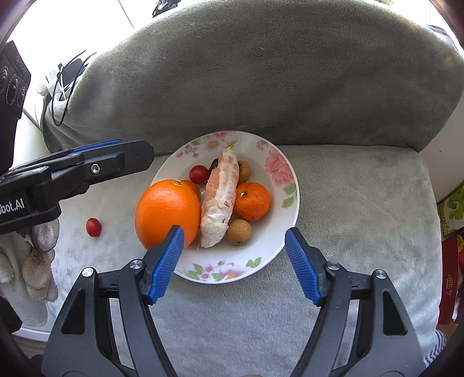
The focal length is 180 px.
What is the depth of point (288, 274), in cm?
15.6
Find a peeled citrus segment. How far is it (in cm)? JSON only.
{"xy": [220, 199], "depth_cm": 15.8}
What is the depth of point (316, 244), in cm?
16.3
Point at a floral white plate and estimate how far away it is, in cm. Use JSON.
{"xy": [261, 255], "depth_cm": 14.9}
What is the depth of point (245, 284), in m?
0.162
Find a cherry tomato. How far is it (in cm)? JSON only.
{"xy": [199, 173], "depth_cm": 21.4}
